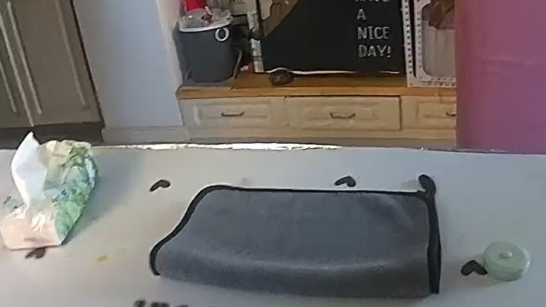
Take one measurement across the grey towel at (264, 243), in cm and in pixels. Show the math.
Real size ≈ 30.5 cm
Edge pixels: (153, 249), (438, 235)
Apparent size = √((438 − 153)² + (249 − 235)²) = 285 px
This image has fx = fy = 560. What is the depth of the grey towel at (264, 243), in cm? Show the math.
Distance from the camera = focal length × real size ÷ apparent size = 560 × 30.5 ÷ 285 = 59.9 cm
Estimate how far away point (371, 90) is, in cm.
224.7
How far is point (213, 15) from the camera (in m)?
2.391
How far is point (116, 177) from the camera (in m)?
0.824
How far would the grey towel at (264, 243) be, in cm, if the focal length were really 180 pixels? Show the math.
Distance from the camera = focal length × real size ÷ apparent size = 180 × 30.5 ÷ 285 = 19.3 cm
